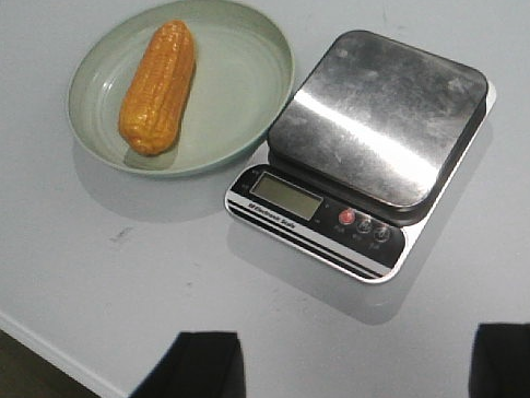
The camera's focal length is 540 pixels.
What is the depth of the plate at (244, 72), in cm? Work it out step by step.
Actual size: about 19.4 cm
Opposite edges: (71, 125), (291, 51)
Apparent size = sqrt((291 - 71)^2 + (125 - 51)^2) = 232 px
Depth = focal length * actual size / apparent size = 540 * 19.4 / 232 = 45.2 cm
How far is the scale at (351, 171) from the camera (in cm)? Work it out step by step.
Actual size: about 14.0 cm
Opposite edges: (288, 104), (441, 192)
Apparent size = sqrt((441 - 288)^2 + (192 - 104)^2) = 177 px
Depth = focal length * actual size / apparent size = 540 * 14.0 / 177 = 42.7 cm
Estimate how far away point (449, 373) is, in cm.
35.4
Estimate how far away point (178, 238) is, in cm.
42.0
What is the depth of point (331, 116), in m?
0.416
